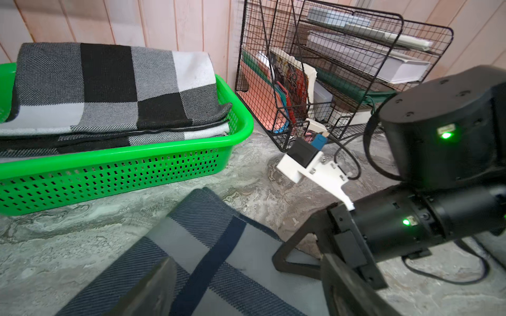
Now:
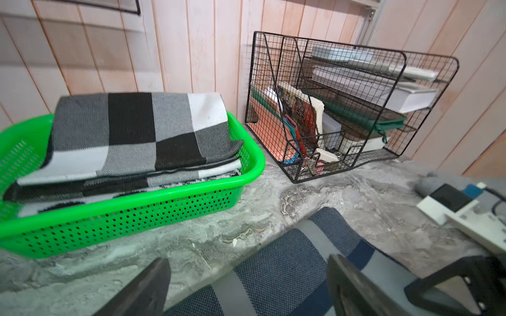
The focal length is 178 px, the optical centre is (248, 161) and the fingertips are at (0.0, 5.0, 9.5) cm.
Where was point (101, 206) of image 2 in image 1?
[77, 158]
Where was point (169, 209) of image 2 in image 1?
[153, 168]
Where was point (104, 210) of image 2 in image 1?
[80, 162]
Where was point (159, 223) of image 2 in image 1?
[143, 183]
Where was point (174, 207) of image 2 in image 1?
[158, 167]
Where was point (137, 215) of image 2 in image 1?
[119, 173]
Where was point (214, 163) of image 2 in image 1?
[201, 125]
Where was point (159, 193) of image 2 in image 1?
[140, 148]
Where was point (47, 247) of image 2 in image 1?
[22, 203]
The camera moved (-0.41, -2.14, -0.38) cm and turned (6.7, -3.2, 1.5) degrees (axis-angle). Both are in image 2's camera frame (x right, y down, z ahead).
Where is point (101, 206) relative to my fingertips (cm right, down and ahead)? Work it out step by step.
Match in image 1: (77, 158)
Lens distortion: small, but non-square pixels can throw off triangulation
Estimated depth ~ 18.1 cm
Right of the camera ~ -15.0 cm
Down from the camera ~ 4.3 cm
Offset = (right, down, depth) - fingertips = (-15.0, 4.3, 18.1) - (0.0, 5.0, 9.5) = (-15.0, -0.7, 8.6) cm
Would closing now pinch that exact spot? no
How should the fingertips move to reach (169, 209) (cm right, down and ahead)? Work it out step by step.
Match in image 1: (153, 168)
Lens distortion: small, but non-square pixels can throw off triangulation
Estimated depth ~ 24.4 cm
Right of the camera ~ -10.9 cm
Down from the camera ~ 6.2 cm
Offset = (right, down, depth) - fingertips = (-10.9, 6.2, 24.4) - (0.0, 5.0, 9.5) = (-10.9, 1.2, 14.9) cm
Would closing now pinch that exact spot? no
